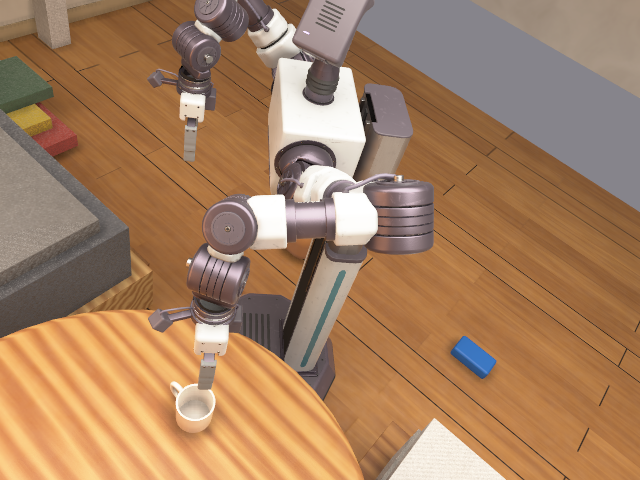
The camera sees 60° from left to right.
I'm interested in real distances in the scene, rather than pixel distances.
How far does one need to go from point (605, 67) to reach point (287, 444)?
177.23 inches

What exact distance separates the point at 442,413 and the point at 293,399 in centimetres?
118.7

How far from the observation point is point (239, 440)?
3.861 feet

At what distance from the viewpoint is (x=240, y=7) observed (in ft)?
3.368

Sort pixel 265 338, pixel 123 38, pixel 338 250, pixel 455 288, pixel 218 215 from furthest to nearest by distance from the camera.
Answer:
pixel 123 38
pixel 455 288
pixel 265 338
pixel 338 250
pixel 218 215

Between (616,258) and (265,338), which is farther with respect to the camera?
(616,258)

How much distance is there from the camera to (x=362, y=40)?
13.301ft

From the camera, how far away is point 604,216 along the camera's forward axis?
3.345 meters

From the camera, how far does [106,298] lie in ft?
6.331

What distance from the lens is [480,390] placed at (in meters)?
2.361

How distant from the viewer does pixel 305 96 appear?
114.9cm

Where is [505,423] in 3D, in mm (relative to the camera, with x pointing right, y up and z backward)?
(771, -763, -2286)

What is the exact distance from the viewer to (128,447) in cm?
111.8

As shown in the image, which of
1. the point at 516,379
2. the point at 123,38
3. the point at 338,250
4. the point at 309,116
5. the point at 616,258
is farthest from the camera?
the point at 123,38

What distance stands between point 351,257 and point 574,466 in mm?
1507

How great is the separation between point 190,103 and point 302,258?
153.4cm

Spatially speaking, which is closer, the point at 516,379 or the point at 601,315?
the point at 516,379

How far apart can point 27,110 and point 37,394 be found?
1.918 m

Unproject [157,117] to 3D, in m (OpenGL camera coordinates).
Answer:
(-0.890, 0.671, -3.012)

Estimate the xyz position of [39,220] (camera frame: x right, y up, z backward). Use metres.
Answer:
(-0.857, 0.060, -1.679)

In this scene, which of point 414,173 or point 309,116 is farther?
point 414,173

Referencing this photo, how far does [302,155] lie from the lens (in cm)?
107.6

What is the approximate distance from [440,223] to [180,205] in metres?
1.367
